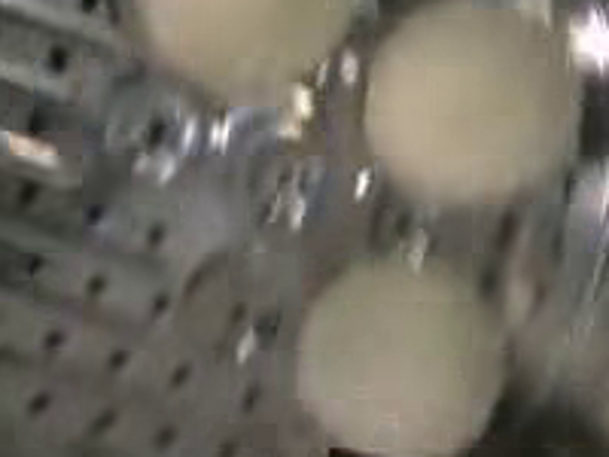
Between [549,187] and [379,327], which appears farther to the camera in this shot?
[549,187]

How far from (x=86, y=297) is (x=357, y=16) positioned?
0.14 meters

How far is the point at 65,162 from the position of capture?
0.34 meters

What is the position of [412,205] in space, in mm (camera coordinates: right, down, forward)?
(38, -8, 391)

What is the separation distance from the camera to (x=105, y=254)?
346mm

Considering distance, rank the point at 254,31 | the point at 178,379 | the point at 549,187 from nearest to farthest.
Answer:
the point at 254,31
the point at 178,379
the point at 549,187

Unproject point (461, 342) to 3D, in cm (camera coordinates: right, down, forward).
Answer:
(5.2, 4.0, 37.0)

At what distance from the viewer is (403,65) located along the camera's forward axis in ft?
1.20

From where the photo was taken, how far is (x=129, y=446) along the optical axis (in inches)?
14.10

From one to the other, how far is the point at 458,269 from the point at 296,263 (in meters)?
0.06

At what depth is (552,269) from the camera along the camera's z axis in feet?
1.37

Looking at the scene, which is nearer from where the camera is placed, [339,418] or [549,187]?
[339,418]

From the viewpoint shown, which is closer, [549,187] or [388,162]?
[388,162]

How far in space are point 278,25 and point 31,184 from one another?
97mm

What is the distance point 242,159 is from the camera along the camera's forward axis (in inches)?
14.26

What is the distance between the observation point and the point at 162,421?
36.2 cm

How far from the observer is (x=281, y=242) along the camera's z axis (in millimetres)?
372

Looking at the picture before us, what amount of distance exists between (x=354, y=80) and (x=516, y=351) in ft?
0.40

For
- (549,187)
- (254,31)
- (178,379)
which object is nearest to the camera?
(254,31)

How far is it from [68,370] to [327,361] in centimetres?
9.1

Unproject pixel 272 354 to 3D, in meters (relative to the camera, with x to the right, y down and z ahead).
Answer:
(-0.013, 0.046, 0.373)

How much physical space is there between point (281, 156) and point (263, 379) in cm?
8.1

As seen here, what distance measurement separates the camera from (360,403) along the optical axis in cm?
36.2
